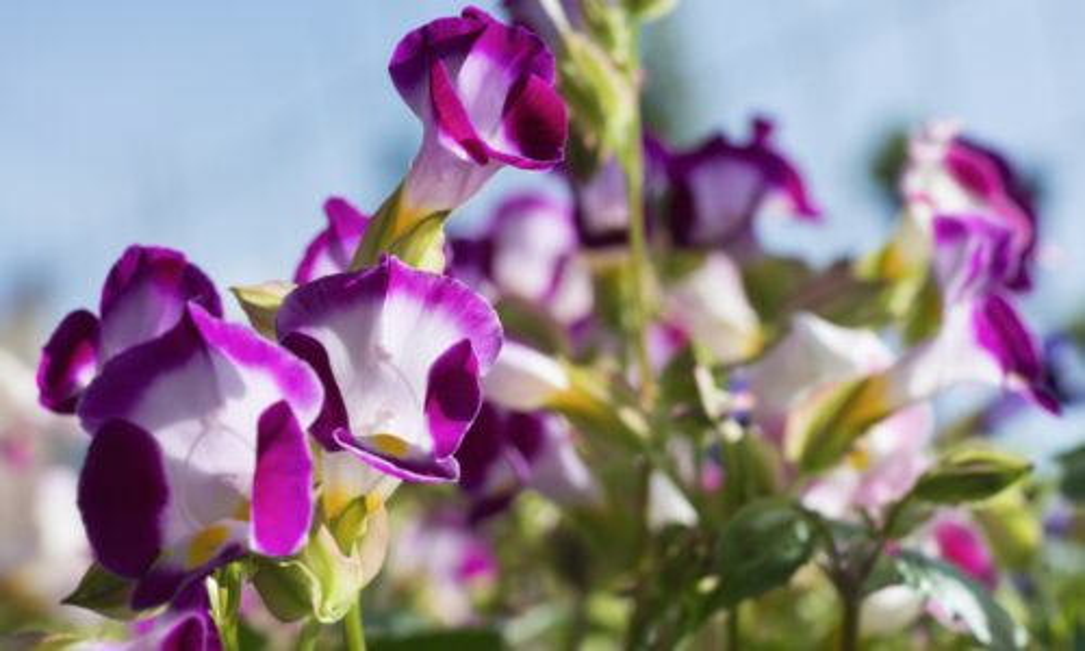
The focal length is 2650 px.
Q1. Camera-to-flower petal at (396,363) range?
(A) 34.5 in (B) 17.8 in (C) 9.2 in
A1. (C)

Q2. Edge to edge, how wide is the flower petal at (396,363), in inches?
A2. 0.8 in.

Q3. Looking at this photo, what's the depth of the green stem at (639,257)?
(A) 6.5 in (B) 12.9 in (C) 3.2 in
A3. (B)

